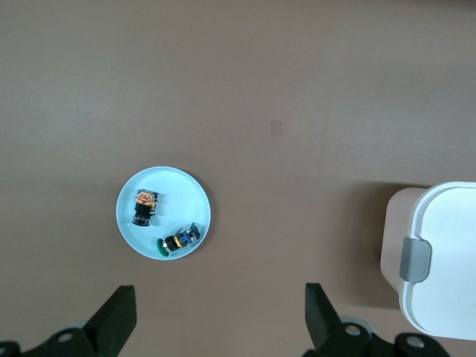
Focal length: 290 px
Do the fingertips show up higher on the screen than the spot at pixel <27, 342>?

yes

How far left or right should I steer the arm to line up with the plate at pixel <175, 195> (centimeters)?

left: 12 cm

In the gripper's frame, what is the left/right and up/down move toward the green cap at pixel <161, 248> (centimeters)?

left: 14 cm, down: 10 cm

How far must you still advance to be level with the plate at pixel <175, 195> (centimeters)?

41 cm

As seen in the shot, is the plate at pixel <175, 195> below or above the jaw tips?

above

